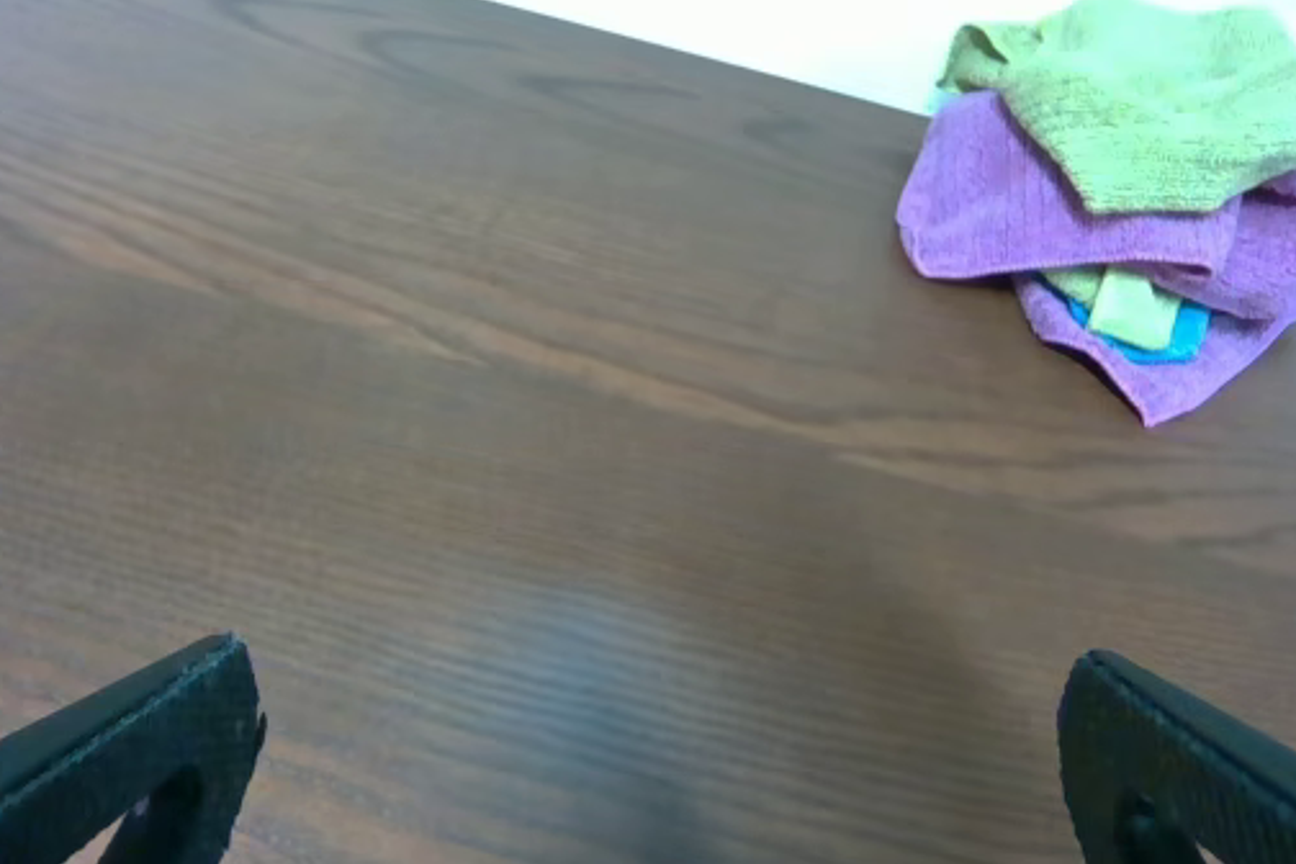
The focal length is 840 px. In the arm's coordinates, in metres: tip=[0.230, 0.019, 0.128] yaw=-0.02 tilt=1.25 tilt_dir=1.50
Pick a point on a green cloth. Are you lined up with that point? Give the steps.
Green cloth: pixel (1179, 104)
Spot straight below the gripper: below the image
Error right in the image ≈ 0.243 m
Error up in the image ≈ 0.326 m
Image right, in the arm's axes = (cos(yaw), sin(yaw)) = (cos(-0.02), sin(-0.02)) = (1.000, -0.020)
Image up, in the arm's axes = (-sin(yaw), cos(yaw)) = (0.020, 1.000)
Move = error right × image right + error up × image up = 0.243 × (1.000, -0.020) + 0.326 × (0.020, 1.000) = (0.250, 0.321) m
Target = tip + move = (0.230, 0.019) + (0.250, 0.321) = (0.480, 0.340) m
Length of the move = √(0.250² + 0.321²) = 0.407 m
Lined up (within 0.02 m)? 0.407 ≥ 0.02, so no
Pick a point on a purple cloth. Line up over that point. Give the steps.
Purple cloth: pixel (996, 219)
Spot straight below the gripper: below the image
Error right in the image ≈ 0.184 m
Error up in the image ≈ 0.322 m
Image right, in the arm's axes = (cos(yaw), sin(yaw)) = (cos(-0.02), sin(-0.02)) = (1.000, -0.020)
Image up, in the arm's axes = (-sin(yaw), cos(yaw)) = (0.020, 1.000)
Move = error right × image right + error up × image up = 0.184 × (1.000, -0.020) + 0.322 × (0.020, 1.000) = (0.190, 0.318) m
Target = tip + move = (0.230, 0.019) + (0.190, 0.318) = (0.420, 0.337) m
Length of the move = √(0.190² + 0.318²) = 0.370 m
Lined up before moving (within 0.02 m)? 0.370 ≥ 0.02, so no
